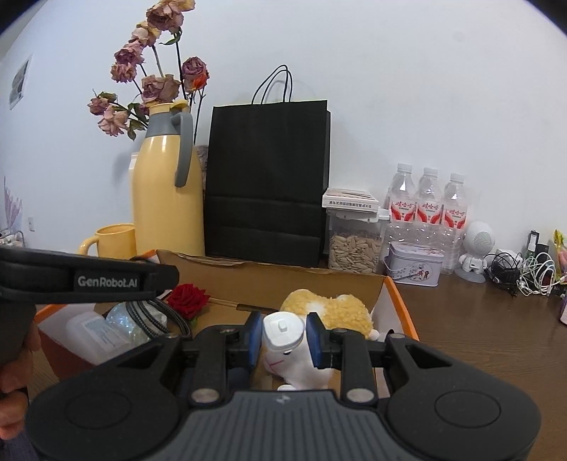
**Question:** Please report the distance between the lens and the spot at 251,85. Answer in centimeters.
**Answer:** 54.5 centimeters.

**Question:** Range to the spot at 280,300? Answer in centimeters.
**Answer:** 34.1 centimeters.

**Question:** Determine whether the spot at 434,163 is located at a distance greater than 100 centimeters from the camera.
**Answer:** No.

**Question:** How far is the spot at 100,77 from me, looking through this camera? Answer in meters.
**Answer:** 0.625 meters.

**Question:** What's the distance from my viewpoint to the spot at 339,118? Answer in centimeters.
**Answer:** 52.6 centimeters.

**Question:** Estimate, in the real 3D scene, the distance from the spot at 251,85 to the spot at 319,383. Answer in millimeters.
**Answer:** 635 millimeters.

